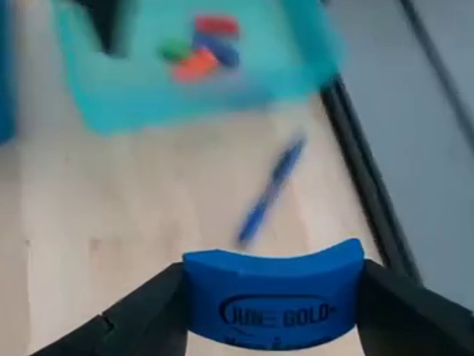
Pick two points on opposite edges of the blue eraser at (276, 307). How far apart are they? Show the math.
Real size ≈ 2.1 cm
Endpoints: (273, 258), (280, 349)
Size in the image = √((280 − 273)² + (349 − 258)²) = 91 px
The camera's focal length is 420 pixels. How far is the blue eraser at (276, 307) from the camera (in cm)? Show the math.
Distance = focal length × real size / size in the image = 420 × 2.1 / 91 = 9.7 cm
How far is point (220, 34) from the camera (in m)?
0.460
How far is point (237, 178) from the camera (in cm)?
39.4
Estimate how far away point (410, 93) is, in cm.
171.4
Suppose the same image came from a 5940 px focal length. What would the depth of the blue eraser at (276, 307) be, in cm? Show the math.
Distance = focal length × real size / size in the image = 5940 × 2.1 / 91 = 137.1 cm
